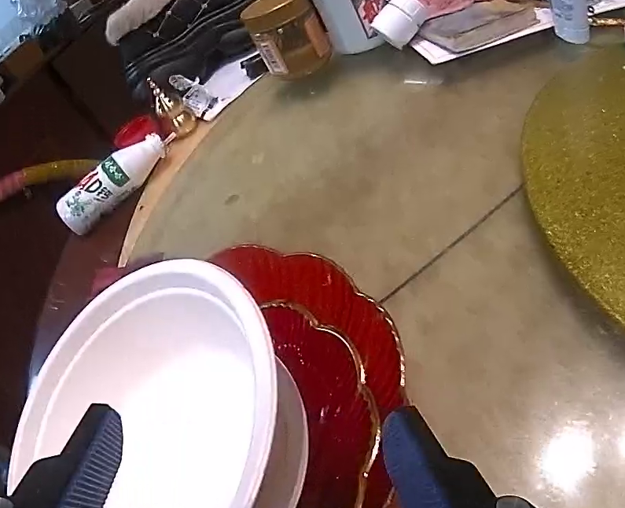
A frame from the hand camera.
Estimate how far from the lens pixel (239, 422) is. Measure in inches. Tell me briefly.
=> The z-distance from the camera to pixel (239, 422) is 7.5 inches.
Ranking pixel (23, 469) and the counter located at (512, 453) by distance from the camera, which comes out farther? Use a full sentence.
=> Comparing the counter located at (512, 453) and pixel (23, 469), the more distant object is the counter located at (512, 453).
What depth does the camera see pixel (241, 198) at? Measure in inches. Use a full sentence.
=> From where the picture was taken, pixel (241, 198) is about 16.8 inches away.
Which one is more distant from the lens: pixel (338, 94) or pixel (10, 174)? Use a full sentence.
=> Checking pixel (338, 94) against pixel (10, 174), the farther from the camera turns out to be pixel (10, 174).
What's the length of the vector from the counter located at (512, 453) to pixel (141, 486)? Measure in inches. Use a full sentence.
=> As the crow flies, the counter located at (512, 453) to pixel (141, 486) is 7.0 inches.
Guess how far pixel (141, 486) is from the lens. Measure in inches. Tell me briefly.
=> Pixel (141, 486) sits 7.5 inches from the camera.
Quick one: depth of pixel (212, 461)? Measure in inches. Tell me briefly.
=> Pixel (212, 461) appears at a camera distance of 7.3 inches.
